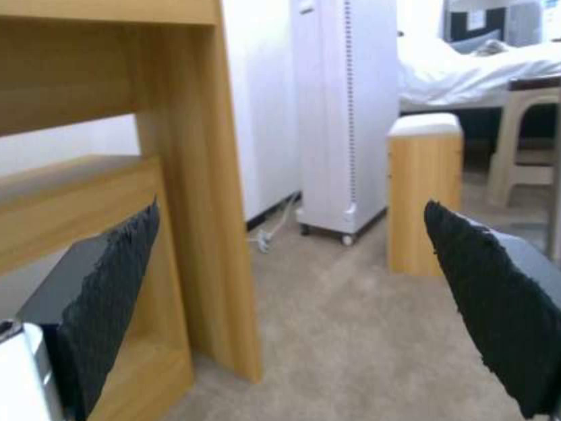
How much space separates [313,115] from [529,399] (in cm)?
139.0

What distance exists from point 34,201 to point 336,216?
1.137m

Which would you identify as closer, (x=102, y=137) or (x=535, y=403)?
(x=535, y=403)

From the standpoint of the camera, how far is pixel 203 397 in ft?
2.707

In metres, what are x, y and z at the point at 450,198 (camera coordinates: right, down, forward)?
(0.558, -0.029, 1.089)

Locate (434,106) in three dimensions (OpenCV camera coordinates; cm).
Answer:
(100.9, -51.4, 217.8)

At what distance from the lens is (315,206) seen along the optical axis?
5.018 feet

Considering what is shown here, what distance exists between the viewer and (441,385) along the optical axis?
2.533ft

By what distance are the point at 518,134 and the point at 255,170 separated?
1386mm

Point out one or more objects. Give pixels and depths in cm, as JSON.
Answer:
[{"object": "desk leg", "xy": [212, 177], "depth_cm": 75.4}]

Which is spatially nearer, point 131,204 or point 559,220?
point 131,204

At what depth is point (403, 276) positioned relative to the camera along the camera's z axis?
3.930 ft

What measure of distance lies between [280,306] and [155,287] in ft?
1.473

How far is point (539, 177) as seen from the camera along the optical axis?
153.1 centimetres

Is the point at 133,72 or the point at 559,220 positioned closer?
the point at 133,72

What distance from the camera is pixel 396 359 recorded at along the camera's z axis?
0.860 m

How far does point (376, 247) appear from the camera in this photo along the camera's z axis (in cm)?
142.4

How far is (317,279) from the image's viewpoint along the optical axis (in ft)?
4.116
